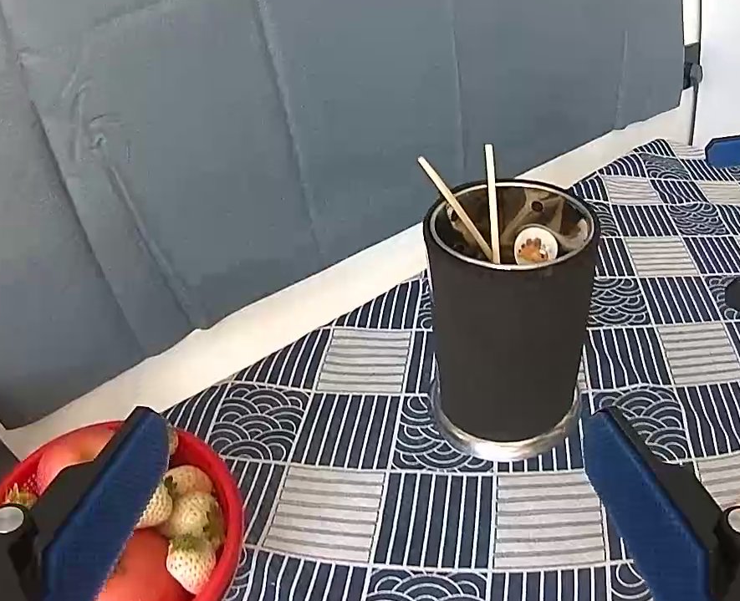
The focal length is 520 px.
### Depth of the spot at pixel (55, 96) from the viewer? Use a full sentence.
From the lens, the spot at pixel (55, 96) is about 31.9 centimetres away.

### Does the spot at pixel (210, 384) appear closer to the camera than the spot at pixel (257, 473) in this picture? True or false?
false

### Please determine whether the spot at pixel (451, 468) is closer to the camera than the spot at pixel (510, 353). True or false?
false

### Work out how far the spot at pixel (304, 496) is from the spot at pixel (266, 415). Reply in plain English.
Straight-line distance, the spot at pixel (304, 496) to the spot at pixel (266, 415): 8.9 centimetres.

